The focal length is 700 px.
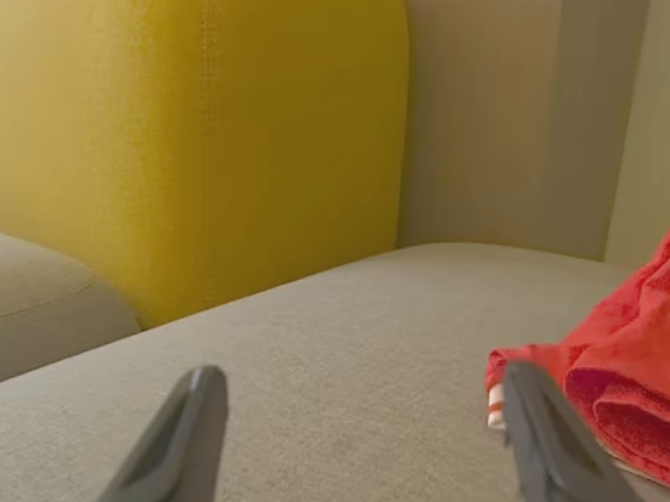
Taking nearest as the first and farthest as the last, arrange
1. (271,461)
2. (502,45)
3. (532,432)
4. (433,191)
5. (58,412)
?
1. (532,432)
2. (271,461)
3. (58,412)
4. (502,45)
5. (433,191)

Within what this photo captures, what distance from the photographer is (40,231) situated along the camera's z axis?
0.797 meters

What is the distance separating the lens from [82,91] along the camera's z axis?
703 mm

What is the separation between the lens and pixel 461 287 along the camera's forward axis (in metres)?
0.504

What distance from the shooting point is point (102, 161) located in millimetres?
699

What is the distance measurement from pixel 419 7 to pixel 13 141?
474 mm

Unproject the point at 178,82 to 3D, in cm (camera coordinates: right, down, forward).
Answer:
(-13.5, -14.5, 63.4)

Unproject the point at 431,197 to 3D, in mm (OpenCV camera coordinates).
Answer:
(114, -62, 834)

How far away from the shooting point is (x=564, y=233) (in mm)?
826

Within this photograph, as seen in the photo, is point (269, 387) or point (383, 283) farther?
point (383, 283)

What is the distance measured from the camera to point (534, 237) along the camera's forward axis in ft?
2.527

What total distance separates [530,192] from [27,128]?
1.783 ft

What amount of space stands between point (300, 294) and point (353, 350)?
0.118m

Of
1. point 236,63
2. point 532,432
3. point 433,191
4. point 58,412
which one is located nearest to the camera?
point 532,432

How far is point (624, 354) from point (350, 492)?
13.0cm

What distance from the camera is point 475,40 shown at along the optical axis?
76.7cm

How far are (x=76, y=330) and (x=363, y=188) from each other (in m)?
0.334

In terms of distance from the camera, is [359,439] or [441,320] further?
[441,320]

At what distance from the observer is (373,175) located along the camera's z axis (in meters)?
0.789

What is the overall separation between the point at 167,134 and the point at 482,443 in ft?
1.499

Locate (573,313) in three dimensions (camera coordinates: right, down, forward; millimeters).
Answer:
(154, 40, 447)

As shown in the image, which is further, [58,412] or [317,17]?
[317,17]

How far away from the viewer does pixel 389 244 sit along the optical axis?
844 millimetres
